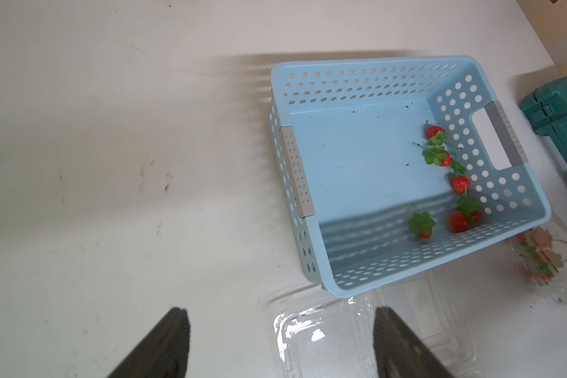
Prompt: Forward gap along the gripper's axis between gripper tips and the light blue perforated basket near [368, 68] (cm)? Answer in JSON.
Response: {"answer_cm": 26.5}

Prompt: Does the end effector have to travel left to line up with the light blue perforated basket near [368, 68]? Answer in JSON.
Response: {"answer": false}

